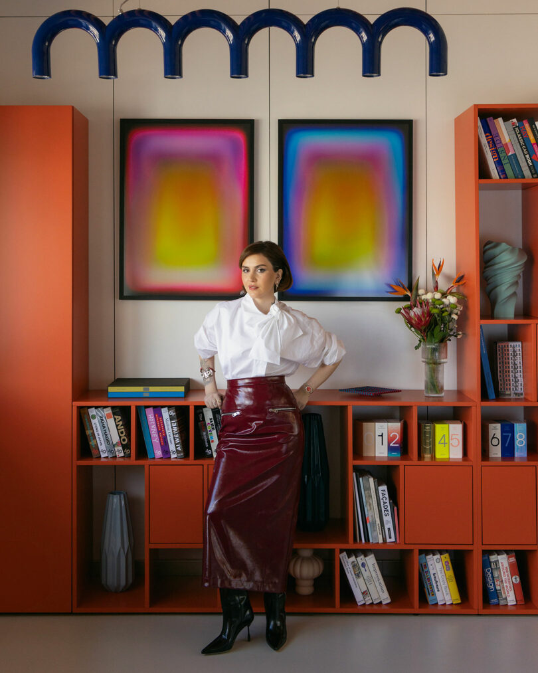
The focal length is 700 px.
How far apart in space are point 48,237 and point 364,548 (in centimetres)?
224

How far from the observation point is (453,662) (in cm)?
304

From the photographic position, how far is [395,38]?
150 inches

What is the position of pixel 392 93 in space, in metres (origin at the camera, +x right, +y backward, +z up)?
(0.68, -3.84, 1.33)

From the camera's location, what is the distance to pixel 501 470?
11.5 feet

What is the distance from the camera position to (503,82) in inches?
151

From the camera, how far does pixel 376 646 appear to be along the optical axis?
3184 millimetres

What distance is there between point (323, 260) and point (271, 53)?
1.17 m

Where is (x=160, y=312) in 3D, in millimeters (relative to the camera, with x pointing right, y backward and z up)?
(-608, -3910, 134)

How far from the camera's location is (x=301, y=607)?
139 inches

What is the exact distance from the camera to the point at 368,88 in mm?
3828

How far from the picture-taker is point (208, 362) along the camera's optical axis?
3480 millimetres

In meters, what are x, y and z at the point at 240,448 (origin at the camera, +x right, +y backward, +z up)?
(-0.13, -3.19, -0.51)

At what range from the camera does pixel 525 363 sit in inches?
142

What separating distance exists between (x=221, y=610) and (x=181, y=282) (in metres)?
1.74

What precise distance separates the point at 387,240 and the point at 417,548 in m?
1.62

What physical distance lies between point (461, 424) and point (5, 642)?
243cm

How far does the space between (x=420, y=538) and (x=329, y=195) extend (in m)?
1.87
